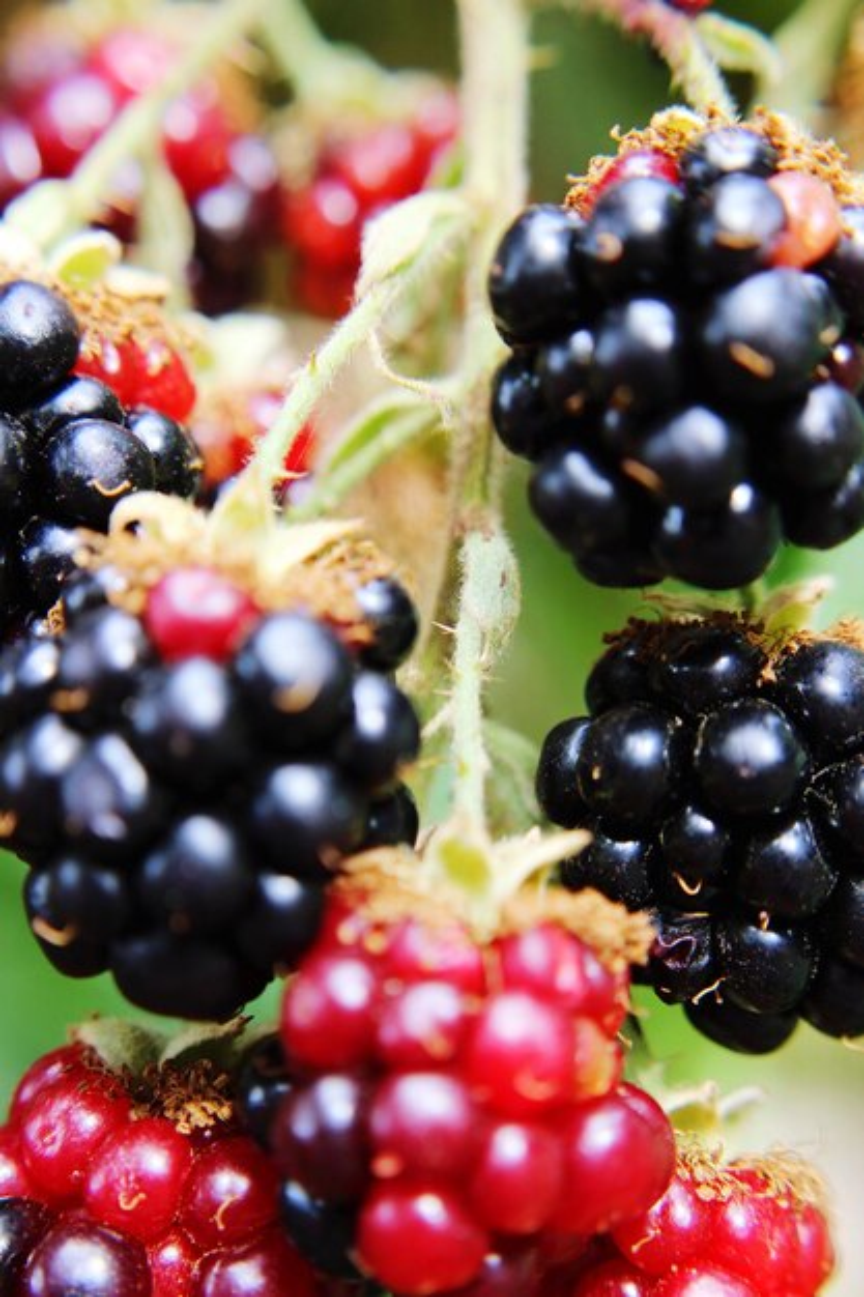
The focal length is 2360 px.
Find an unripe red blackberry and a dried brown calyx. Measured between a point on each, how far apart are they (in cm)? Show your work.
Unripe red blackberry: at (452, 1084), depth ≈ 11.1 cm
Dried brown calyx: at (237, 558), depth ≈ 11.9 cm
Gap across the image ≈ 2.7 cm
Depth gap = 11.9 - 11.1 = 0.8 cm
Straight-line distance = √(gap across the image² + depth gap²) = √(2.7² + 0.8²) = 2.8 cm
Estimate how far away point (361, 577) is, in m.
0.12
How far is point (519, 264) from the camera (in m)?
0.12
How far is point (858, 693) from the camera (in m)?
0.13
